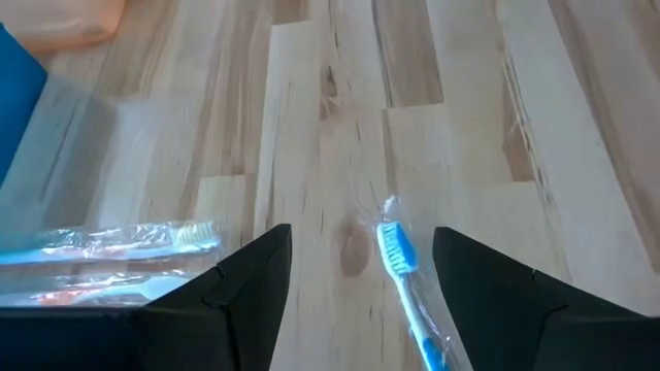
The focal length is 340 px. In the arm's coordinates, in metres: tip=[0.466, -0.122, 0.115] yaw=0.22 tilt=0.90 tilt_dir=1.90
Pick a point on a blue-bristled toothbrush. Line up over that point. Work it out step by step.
Blue-bristled toothbrush: pixel (397, 248)
Going straight down, the gripper lands at: (372, 305)
Offset right in the picture ≈ 0.016 m
Offset up in the picture ≈ 0.027 m
Picture right, in the arm's axes = (cos(yaw), sin(yaw)) = (cos(0.22), sin(0.22)) = (0.976, 0.218)
Picture up, in the arm's axes = (-sin(yaw), cos(yaw)) = (-0.218, 0.976)
Move = offset right × picture right + offset up × picture up = 0.016 × (0.976, 0.218) + 0.027 × (-0.218, 0.976) = (0.010, 0.030) m
New position = tip + move = (0.466, -0.122) + (0.010, 0.030) = (0.476, -0.092) m
Distance to move = √(0.010² + 0.030²) = 0.032 m
Lined up already (within 0.02 m)? 0.032 ≥ 0.02, so no
